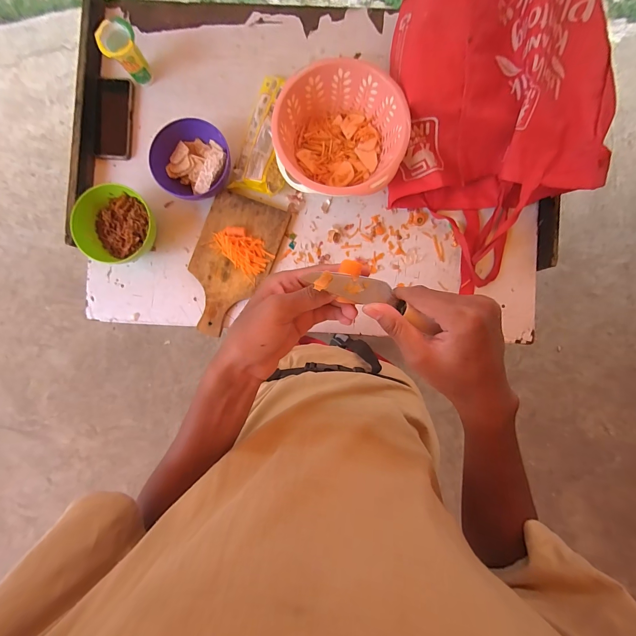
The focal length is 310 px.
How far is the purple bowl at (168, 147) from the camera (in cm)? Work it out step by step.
Edges: (190, 118), (190, 200)
Real size ≈ 16.6 cm
Apparent size = 200 - 118 = 82 px
Depth = focal length × real size / apparent size = 310 × 16.6 / 82 = 62.8 cm
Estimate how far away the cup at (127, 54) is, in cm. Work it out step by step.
Edges: (112, 17), (142, 85)
Real size ≈ 14.8 cm
Apparent size = √((142 - 112)² + (85 - 17)²) = 74 px
Depth = focal length × real size / apparent size = 310 × 14.8 / 74 = 62.0 cm
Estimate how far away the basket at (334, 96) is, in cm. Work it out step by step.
Edges: (271, 126), (410, 126)
Real size ≈ 27.3 cm
Apparent size = 410 - 271 = 139 px
Depth = focal length × real size / apparent size = 310 × 27.3 / 139 = 60.9 cm
